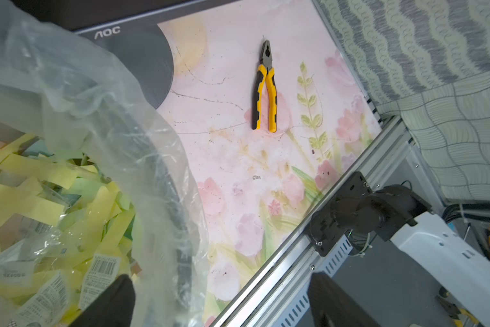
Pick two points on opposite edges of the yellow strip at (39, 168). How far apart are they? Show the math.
True span ≈ 7.6 cm
Edge pixels: (5, 158), (75, 179)
Apparent span = √((75 - 5)² + (179 - 158)²) = 73 px
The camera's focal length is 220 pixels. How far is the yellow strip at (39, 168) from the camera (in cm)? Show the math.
Distance from the camera = focal length · true span / apparent span = 220 · 7.6 / 73 = 22.9 cm
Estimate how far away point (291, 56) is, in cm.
48.0
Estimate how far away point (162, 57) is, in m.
0.38
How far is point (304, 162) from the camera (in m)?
0.47
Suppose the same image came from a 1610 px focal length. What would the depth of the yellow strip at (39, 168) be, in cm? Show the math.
Distance from the camera = focal length · true span / apparent span = 1610 · 7.6 / 73 = 167.6 cm
